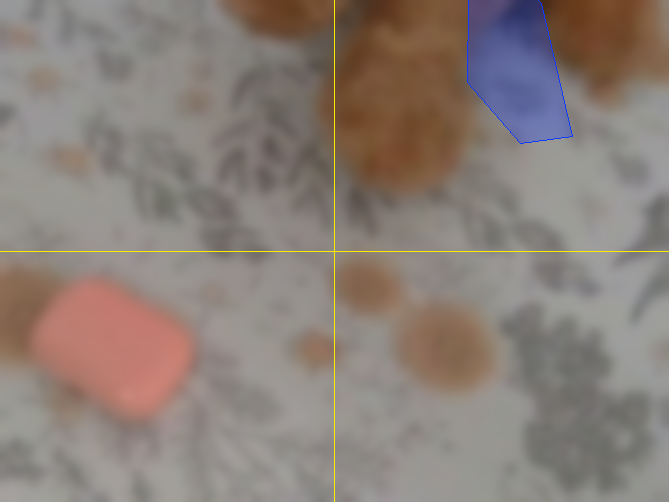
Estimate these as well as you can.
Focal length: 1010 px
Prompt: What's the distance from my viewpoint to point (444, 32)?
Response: ~42.7 cm

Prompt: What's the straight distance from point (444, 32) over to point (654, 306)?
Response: ~14.6 cm

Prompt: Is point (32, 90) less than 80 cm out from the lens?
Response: Yes

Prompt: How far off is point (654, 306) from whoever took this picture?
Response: ~44.2 cm

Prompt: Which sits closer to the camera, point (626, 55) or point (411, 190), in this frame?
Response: Point (411, 190)

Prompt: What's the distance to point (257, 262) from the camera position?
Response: ~42.9 cm

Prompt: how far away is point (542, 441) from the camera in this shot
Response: ~40.1 cm

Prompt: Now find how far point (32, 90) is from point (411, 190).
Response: ~18.0 cm

